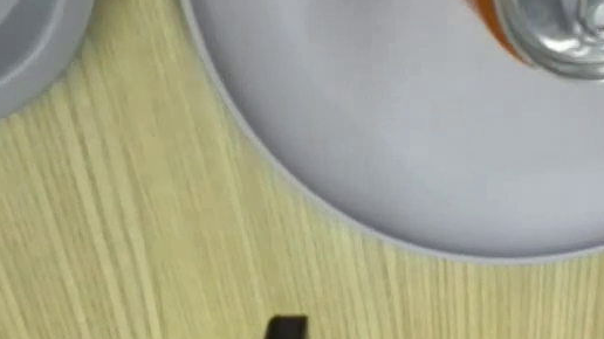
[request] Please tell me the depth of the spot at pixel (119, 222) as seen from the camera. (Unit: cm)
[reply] Roughly 31.8 centimeters.
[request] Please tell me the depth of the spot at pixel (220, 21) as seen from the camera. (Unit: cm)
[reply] Roughly 27.6 centimeters.
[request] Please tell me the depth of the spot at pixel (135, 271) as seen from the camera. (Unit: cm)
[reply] Roughly 32.9 centimeters.
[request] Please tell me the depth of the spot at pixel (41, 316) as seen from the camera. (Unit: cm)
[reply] Roughly 33.3 centimeters.
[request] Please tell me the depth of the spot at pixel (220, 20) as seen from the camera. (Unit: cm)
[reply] Roughly 27.6 centimeters.
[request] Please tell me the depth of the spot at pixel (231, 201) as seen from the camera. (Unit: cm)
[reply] Roughly 32.0 centimeters.
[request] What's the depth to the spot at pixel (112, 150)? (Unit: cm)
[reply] It's roughly 30.4 centimeters from the lens.
